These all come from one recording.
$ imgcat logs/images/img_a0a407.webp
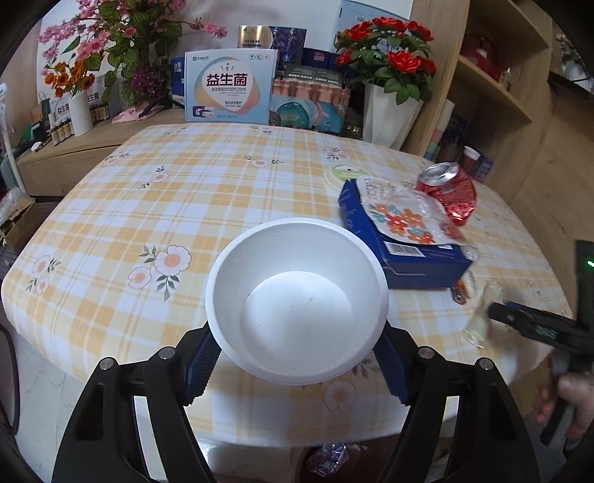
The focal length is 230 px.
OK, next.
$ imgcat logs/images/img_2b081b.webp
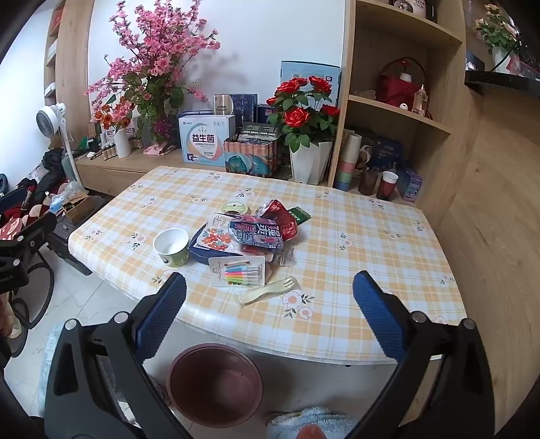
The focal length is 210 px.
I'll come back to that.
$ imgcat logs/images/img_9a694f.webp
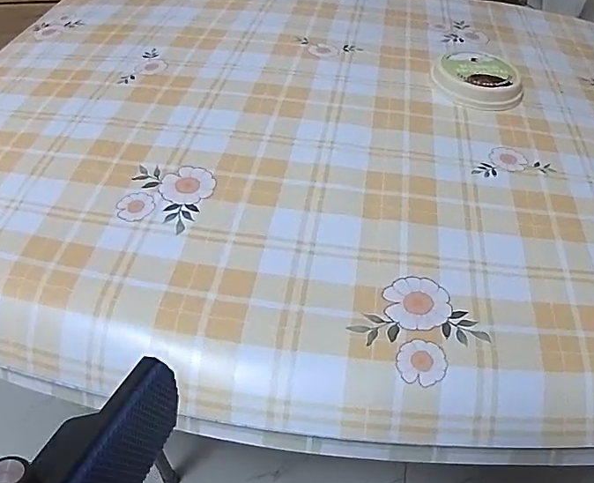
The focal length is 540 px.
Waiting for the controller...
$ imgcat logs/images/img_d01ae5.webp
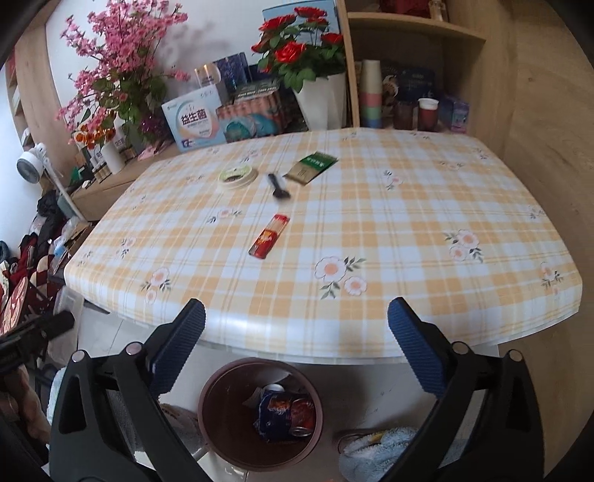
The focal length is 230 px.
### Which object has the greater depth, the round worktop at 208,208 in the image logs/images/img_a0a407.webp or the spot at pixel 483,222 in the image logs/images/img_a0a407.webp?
spot at pixel 483,222 in the image logs/images/img_a0a407.webp

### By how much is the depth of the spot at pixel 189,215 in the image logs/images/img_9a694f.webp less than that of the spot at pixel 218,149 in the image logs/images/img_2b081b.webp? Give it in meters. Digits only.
0.542

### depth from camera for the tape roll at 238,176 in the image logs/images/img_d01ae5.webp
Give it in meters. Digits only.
0.458

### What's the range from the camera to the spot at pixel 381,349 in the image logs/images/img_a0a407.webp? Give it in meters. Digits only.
0.088

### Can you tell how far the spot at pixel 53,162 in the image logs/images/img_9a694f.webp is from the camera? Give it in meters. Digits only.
0.383

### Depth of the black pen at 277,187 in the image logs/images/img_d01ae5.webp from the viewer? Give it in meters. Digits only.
0.429

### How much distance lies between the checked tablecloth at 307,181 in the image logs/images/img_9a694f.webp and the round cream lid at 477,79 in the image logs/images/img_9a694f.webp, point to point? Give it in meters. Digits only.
0.197

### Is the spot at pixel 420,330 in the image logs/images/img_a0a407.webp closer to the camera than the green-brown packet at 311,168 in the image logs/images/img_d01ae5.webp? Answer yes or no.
Yes.

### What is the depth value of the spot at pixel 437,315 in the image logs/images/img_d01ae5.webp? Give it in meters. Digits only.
0.211

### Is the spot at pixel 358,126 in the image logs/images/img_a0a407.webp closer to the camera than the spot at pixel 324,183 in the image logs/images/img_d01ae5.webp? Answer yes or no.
No.

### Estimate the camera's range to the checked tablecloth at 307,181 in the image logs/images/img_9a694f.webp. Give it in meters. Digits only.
0.370

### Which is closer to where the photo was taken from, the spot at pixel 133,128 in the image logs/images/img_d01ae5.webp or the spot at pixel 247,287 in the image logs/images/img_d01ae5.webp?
spot at pixel 247,287 in the image logs/images/img_d01ae5.webp

